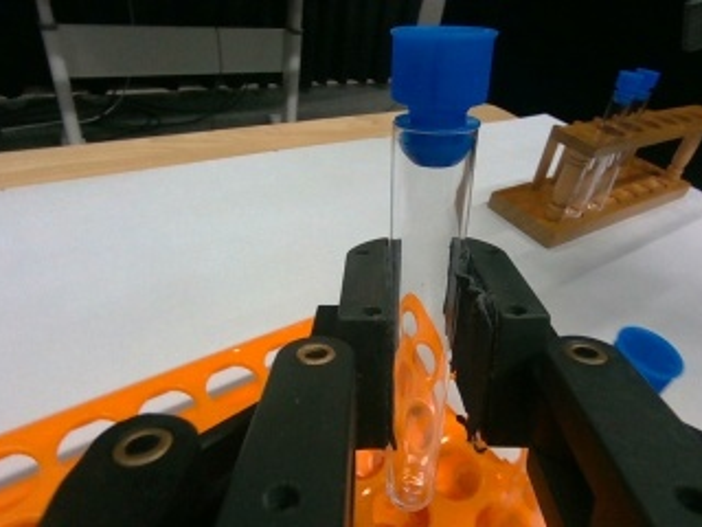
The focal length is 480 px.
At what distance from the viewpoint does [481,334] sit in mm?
76

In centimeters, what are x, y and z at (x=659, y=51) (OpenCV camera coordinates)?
(61.0, -41.9, 90.3)

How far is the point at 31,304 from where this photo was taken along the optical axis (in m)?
0.25

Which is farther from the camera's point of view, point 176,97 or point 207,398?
point 176,97

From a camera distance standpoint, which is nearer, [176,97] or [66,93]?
[66,93]

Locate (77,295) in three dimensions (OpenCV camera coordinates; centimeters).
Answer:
(-14.6, 1.7, 26.2)

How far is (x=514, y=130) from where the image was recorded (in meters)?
0.56

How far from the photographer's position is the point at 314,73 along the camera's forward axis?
2383 millimetres

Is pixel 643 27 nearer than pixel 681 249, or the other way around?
pixel 681 249

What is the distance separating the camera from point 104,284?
0.27 meters

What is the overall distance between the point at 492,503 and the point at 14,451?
14.5 cm

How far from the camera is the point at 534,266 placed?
34.0cm

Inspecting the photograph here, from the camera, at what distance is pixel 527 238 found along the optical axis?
37.0 centimetres

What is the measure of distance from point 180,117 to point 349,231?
180.2 centimetres

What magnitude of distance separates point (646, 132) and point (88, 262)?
0.40 m

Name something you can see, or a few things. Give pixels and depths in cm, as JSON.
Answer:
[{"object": "capped tube", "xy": [433, 273], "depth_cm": 7.9}]

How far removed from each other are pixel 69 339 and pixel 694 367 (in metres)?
0.35

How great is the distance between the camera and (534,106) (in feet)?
4.00
